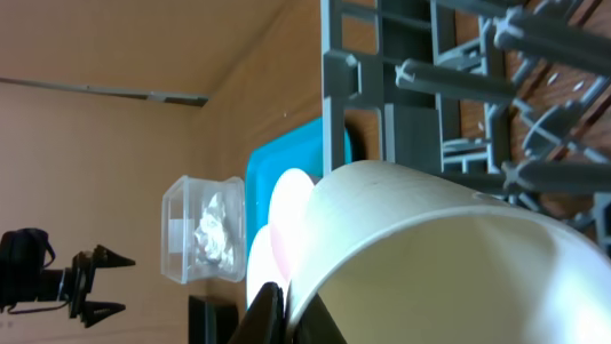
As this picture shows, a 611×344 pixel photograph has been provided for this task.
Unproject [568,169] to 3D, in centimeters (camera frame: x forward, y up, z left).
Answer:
(13.5, 0.1, -9.3)

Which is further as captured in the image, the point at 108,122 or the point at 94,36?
the point at 108,122

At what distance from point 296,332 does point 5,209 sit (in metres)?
1.02

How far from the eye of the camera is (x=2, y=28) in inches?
22.45

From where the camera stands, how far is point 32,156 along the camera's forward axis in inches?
33.63

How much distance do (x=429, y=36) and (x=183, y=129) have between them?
0.91 m

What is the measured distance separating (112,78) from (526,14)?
2.850 ft

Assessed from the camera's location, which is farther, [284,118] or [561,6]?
[284,118]

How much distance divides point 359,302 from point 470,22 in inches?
8.47

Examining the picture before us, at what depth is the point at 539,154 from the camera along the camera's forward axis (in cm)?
19.2

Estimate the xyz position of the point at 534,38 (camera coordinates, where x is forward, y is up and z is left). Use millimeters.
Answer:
(134, 48, -81)

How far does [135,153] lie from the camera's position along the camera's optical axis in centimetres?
97.8

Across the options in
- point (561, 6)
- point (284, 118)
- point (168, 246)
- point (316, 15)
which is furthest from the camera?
point (168, 246)

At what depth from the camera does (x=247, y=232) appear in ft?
1.97

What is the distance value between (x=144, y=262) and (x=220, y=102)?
18.50 inches

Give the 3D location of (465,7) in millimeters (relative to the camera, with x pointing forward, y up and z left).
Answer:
(210, 92, -89)

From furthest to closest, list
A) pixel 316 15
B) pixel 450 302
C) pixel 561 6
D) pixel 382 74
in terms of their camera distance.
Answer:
pixel 316 15 > pixel 382 74 > pixel 561 6 > pixel 450 302

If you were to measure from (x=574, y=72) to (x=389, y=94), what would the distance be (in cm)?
9.7

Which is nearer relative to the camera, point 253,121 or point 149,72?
point 253,121

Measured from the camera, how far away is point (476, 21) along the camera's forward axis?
0.25 m

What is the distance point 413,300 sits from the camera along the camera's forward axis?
0.13 meters

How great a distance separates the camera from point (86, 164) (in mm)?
912

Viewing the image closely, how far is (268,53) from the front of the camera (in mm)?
601
